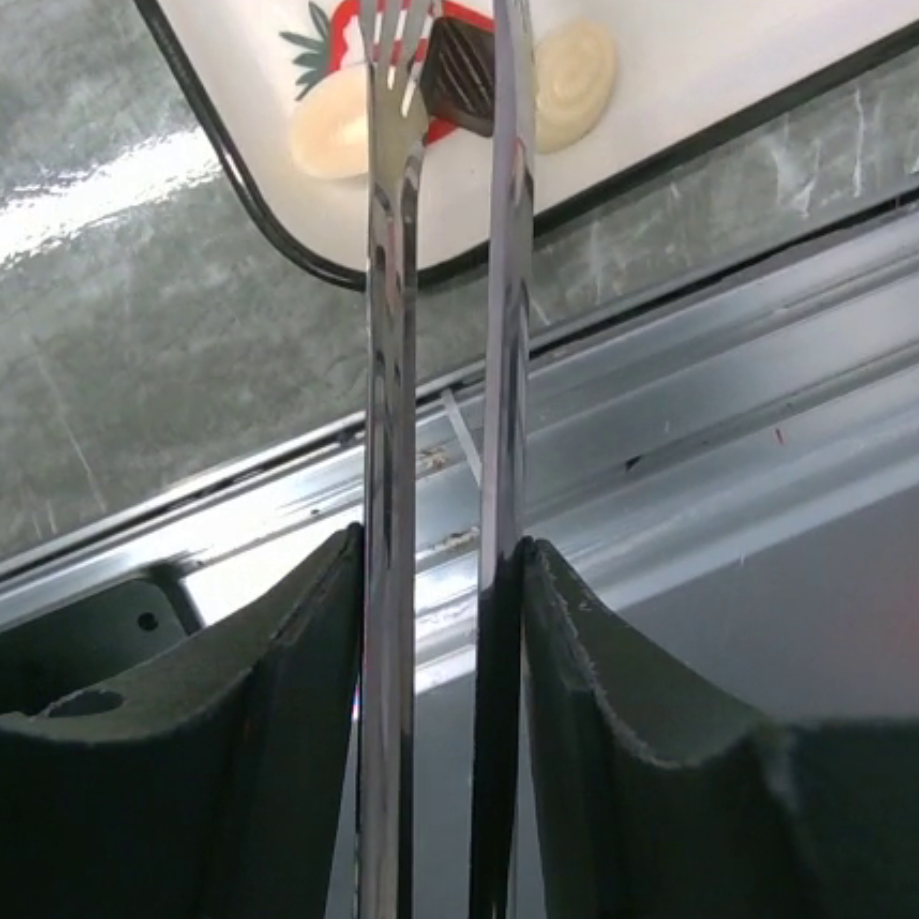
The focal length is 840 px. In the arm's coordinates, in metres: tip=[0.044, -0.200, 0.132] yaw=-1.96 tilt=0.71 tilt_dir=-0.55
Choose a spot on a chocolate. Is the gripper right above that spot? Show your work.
Chocolate: at (459, 67)
Spot straight below the gripper: (408, 436)
Offset right in the image: about 0.013 m
Offset up in the image: about 0.110 m
Image right, in the arm's axes = (cos(yaw), sin(yaw)) = (cos(-1.96), sin(-1.96)) = (-0.379, -0.925)
Image up, in the arm's axes = (-sin(yaw), cos(yaw)) = (0.925, -0.379)
Move = offset right * image right + offset up * image up = 0.013 * (-0.379, -0.925) + 0.110 * (0.925, -0.379) = (0.097, -0.054) m
Target = tip + move = (0.044, -0.200) + (0.097, -0.054) = (0.141, -0.254) m
Distance to move = sqrt(0.097^2 + (-0.054)^2) = 0.111 m
Lined up (within 0.02 m)? 0.111 >= 0.02, so no
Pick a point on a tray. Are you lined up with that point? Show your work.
Tray: at (733, 24)
Spot straight below the gripper: (408, 436)
Offset right in the image: about 0.097 m
Offset up in the image: about 0.127 m
Image right, in the arm's axes = (cos(yaw), sin(yaw)) = (cos(-1.96), sin(-1.96)) = (-0.379, -0.925)
Image up, in the arm's axes = (-sin(yaw), cos(yaw)) = (0.925, -0.379)
Move = offset right * image right + offset up * image up = 0.097 * (-0.379, -0.925) + 0.127 * (0.925, -0.379) = (0.081, -0.138) m
Target = tip + move = (0.044, -0.200) + (0.081, -0.138) = (0.125, -0.338) m
Distance to move = sqrt(0.081^2 + (-0.138)^2) = 0.160 m
Lined up (within 0.02 m)? 0.160 >= 0.02, so no
